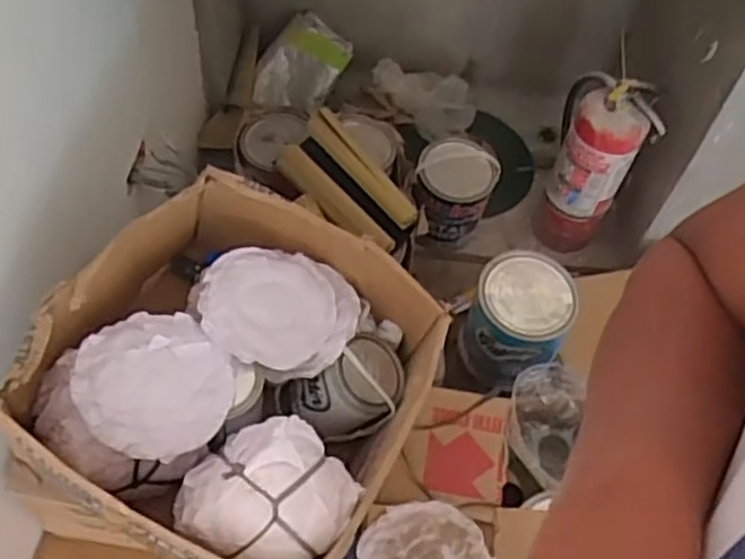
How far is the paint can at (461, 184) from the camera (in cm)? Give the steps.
Opposite edges: (455, 137), (455, 244)
Real span ≈ 23.0 cm
Span in pixels = 244 − 137 = 107 px
Focal length ≈ 750 px
Distance from the camera = focal length × real span ÷ span in pixels = 750 × 23.0 ÷ 107 = 161.2 cm
